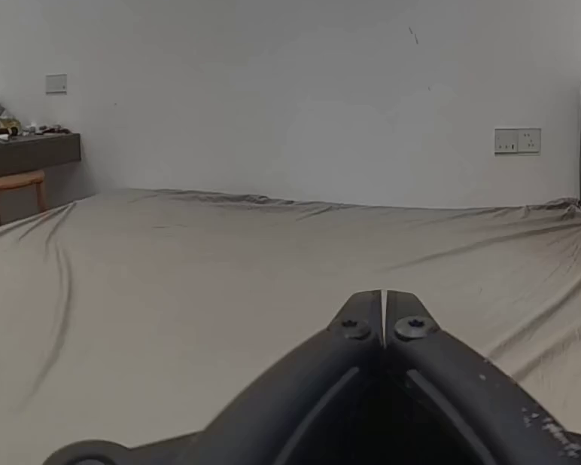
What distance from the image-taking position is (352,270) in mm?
1059

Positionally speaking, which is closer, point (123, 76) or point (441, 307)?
point (441, 307)

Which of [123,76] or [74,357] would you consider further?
[123,76]

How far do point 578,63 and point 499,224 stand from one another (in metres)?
0.677

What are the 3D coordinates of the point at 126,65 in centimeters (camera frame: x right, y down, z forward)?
(-79.0, -70.8, 180.4)

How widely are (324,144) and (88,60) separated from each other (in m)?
1.265

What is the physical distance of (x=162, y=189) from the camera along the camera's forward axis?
1916 millimetres

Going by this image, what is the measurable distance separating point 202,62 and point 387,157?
2.823ft

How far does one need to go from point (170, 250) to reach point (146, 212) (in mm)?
428

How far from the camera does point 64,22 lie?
6.157ft

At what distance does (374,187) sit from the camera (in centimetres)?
159.9

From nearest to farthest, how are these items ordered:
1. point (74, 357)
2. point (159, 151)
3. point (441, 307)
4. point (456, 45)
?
point (74, 357) → point (441, 307) → point (456, 45) → point (159, 151)

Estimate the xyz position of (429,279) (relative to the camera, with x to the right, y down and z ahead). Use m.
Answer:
(0.317, 0.118, 0.973)

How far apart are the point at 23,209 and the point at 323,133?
54.45 inches

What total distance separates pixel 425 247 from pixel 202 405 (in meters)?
0.775

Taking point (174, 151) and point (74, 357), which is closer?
point (74, 357)

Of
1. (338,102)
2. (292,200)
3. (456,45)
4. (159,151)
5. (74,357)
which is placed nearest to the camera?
(74,357)

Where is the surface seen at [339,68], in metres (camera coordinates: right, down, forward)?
(0.171, -0.603, 1.501)

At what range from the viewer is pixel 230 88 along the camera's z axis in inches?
65.52

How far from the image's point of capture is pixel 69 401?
59.4 centimetres

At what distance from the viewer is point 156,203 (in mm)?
1720

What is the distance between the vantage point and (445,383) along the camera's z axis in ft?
0.247

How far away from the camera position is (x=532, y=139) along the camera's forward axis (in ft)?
4.441
